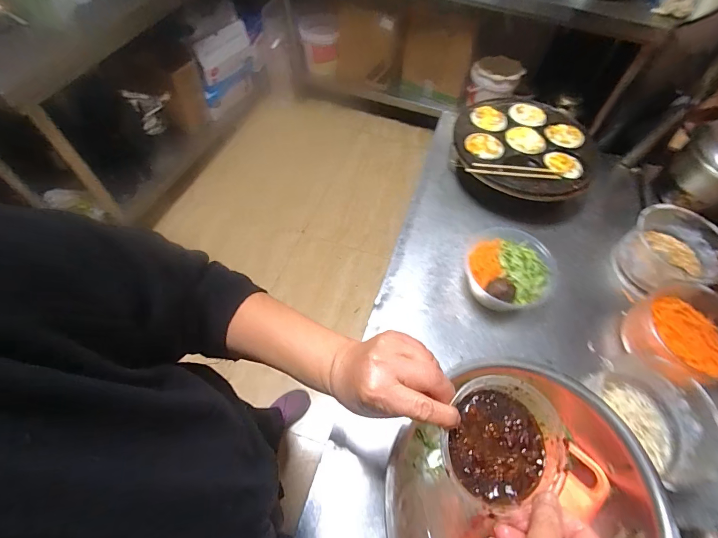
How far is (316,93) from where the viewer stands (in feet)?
6.984

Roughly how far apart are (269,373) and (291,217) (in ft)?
2.361

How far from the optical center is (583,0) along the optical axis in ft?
4.738

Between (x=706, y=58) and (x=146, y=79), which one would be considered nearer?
(x=706, y=58)

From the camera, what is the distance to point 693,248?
2.307ft

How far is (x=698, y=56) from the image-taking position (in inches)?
26.64

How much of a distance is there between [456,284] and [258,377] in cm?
92.9

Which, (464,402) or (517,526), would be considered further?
(464,402)

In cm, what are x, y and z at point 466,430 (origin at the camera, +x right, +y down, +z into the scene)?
(9.4, 14.0, 31.0)

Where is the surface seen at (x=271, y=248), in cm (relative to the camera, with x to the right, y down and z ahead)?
(-39.7, -9.4, 169.6)

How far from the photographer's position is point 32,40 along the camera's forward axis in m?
1.125

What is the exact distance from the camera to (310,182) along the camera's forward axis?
5.999ft

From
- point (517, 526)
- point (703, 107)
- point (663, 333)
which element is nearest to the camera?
point (517, 526)

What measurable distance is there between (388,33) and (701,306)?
5.774ft

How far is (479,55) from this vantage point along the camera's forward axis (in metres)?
1.712

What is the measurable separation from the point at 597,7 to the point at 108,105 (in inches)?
80.80

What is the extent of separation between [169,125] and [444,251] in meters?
1.523

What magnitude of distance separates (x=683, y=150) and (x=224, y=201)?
165.3cm

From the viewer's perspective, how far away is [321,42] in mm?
1941

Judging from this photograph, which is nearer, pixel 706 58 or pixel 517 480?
pixel 517 480

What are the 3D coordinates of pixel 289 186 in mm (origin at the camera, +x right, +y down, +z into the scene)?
(-334, -403, 1785)

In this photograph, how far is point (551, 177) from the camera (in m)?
0.717

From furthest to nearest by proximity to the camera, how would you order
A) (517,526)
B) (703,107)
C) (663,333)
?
(703,107)
(663,333)
(517,526)
